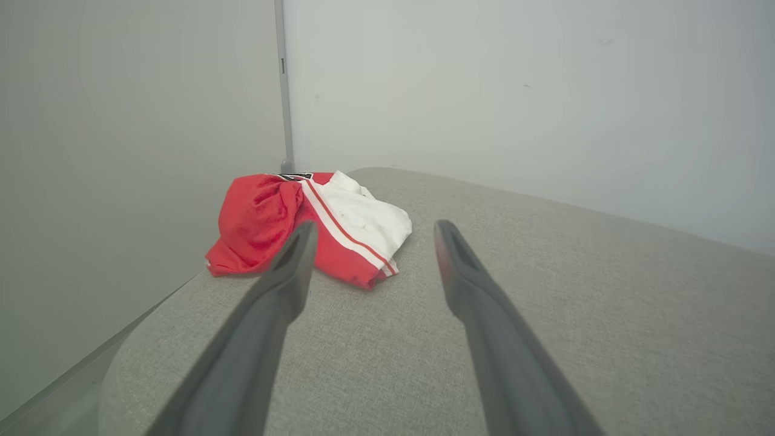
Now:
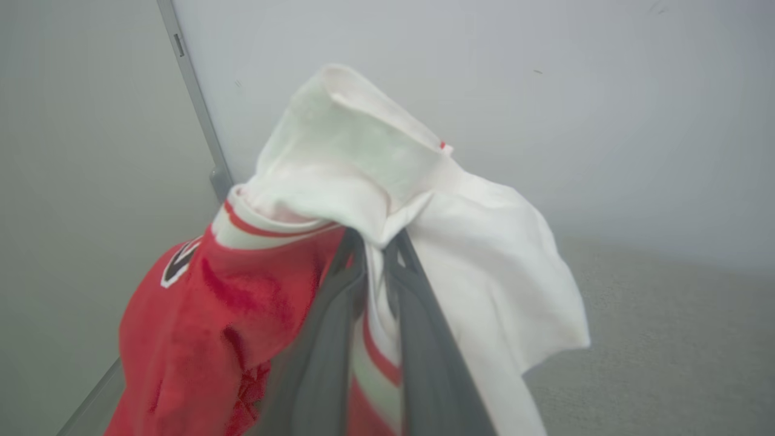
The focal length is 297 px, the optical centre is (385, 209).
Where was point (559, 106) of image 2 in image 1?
[533, 103]
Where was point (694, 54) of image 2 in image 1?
[622, 61]
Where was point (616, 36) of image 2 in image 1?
[566, 52]
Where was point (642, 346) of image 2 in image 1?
[586, 232]
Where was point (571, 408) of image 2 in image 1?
[527, 247]
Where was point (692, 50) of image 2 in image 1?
[620, 58]
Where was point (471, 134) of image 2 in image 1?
[471, 128]
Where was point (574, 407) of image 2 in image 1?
[529, 247]
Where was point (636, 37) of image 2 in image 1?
[579, 52]
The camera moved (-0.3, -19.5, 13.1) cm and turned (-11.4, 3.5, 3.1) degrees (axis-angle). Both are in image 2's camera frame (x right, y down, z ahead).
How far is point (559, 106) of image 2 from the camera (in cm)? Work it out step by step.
Same point in image 1: (533, 103)
Lens distortion: small
Corrected for the turn = (533, 103) rotated by (11.4, -3.5, -3.1) degrees = (516, 26)
Disparity in y = 26 - 106 = -80 px
Pixels from centre = 26 - 209 = -183 px
Depth = (focal length * move down - pixels from centre * move ahead) / disparity = (297 * (-19.5) - (-183) * 13.1) / (-80) = (-5791.5 - (-2397.3)) / (-80) = -3394.2 / (-80) = 42.4 cm
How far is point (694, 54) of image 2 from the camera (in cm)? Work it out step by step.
Same point in image 1: (622, 61)
Lens distortion: too large to triangulate
Depth ~ 34.1 cm
